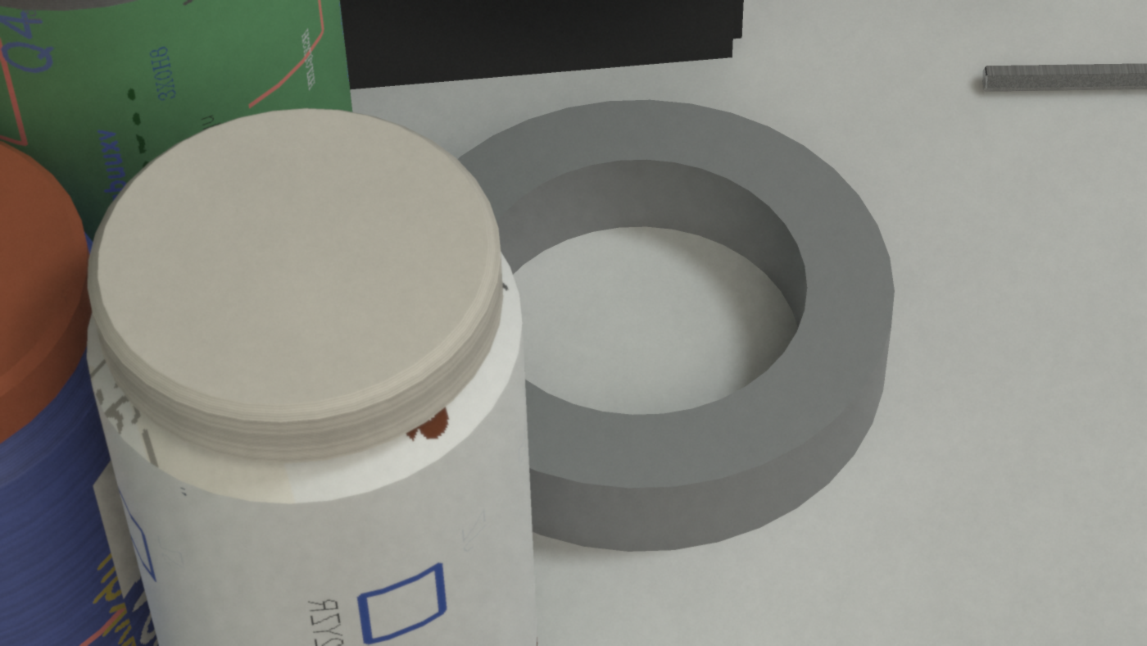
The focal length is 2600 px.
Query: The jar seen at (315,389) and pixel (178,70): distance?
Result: 3.7 in
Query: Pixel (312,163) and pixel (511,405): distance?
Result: 2.1 in
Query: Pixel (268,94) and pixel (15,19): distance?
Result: 2.2 in
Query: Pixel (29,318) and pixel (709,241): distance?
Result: 8.6 in
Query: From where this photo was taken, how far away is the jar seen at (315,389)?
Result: 16.2 in
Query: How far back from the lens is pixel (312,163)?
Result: 17.4 in
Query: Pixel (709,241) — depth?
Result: 24.9 in
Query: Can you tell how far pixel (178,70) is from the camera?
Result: 18.9 in
